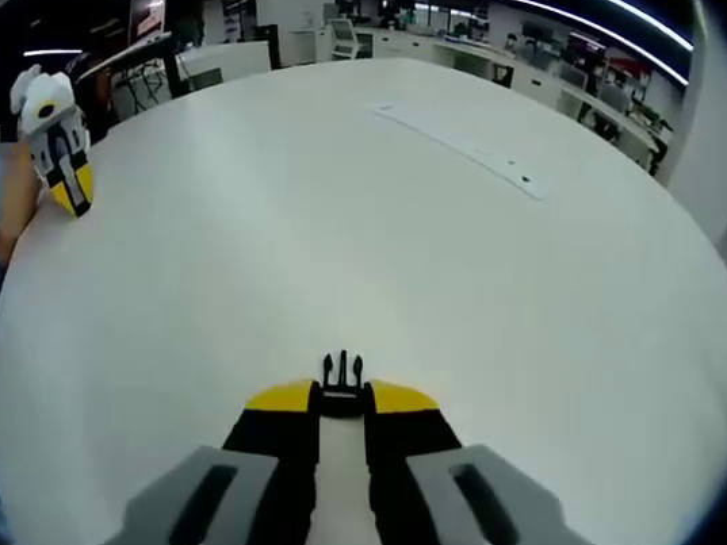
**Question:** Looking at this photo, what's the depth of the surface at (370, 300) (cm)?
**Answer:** It's about 16.5 cm away.

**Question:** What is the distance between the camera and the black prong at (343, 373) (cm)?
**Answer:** The camera is 13.5 cm from the black prong at (343, 373).

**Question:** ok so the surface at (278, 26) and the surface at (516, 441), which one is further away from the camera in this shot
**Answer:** The surface at (278, 26).

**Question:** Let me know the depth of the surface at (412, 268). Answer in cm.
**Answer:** About 18.2 cm from the camera.

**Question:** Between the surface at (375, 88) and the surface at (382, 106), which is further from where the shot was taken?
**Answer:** The surface at (375, 88), it's more distant.

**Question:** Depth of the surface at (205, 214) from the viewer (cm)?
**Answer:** The depth is 20.5 cm.

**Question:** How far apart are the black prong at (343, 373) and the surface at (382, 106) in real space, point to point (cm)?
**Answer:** Roughly 39.9 cm.

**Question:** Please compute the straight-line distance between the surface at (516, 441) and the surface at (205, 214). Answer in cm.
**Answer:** Just about 26.6 cm.

